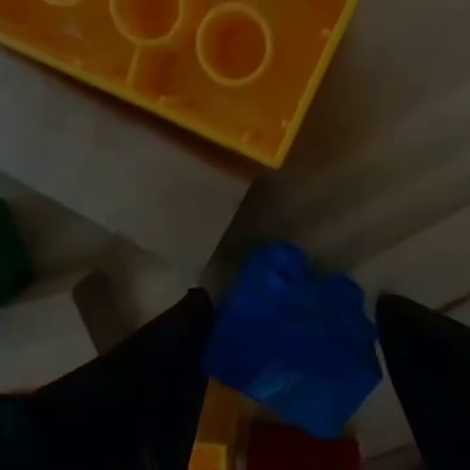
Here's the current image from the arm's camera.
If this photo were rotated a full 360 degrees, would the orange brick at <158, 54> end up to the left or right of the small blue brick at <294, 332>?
left

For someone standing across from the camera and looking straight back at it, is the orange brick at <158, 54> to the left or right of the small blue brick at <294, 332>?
right

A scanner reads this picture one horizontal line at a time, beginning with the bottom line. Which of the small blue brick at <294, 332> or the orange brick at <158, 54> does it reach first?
the small blue brick

